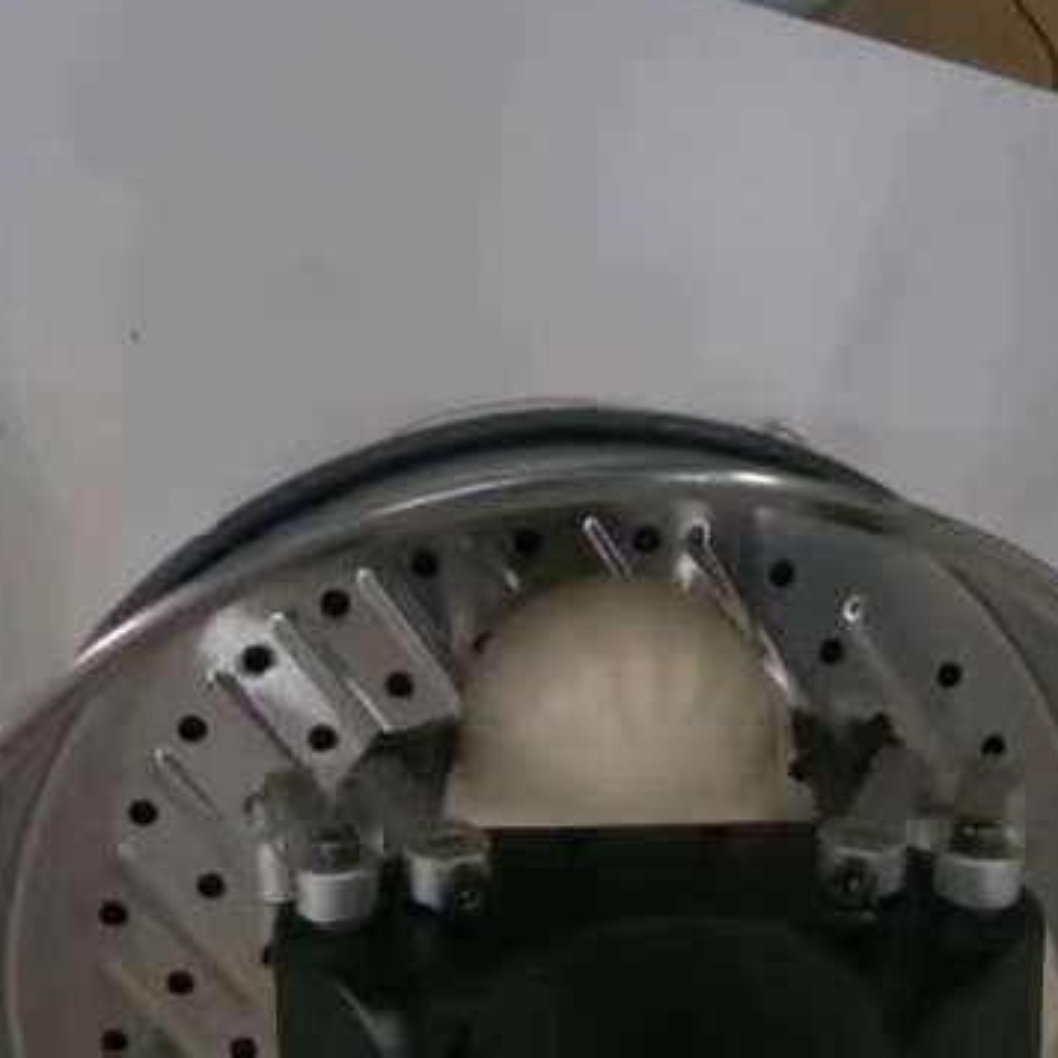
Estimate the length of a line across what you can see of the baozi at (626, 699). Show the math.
Actual span ~ 7.9 cm
Endpoints: (463, 702), (781, 697)
Apparent span = sqrt((781 - 463)**2 + (702 - 697)**2) = 318 px
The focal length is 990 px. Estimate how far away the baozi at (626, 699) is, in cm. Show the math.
Distance from the camera = focal length * actual span / apparent span = 990 * 7.9 / 318 = 24.6 cm
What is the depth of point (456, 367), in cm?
36.9
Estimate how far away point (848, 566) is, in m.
0.24
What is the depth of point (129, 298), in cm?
34.8
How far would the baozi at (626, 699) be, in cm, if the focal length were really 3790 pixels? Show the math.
Distance from the camera = focal length * actual span / apparent span = 3790 * 7.9 / 318 = 94.2 cm
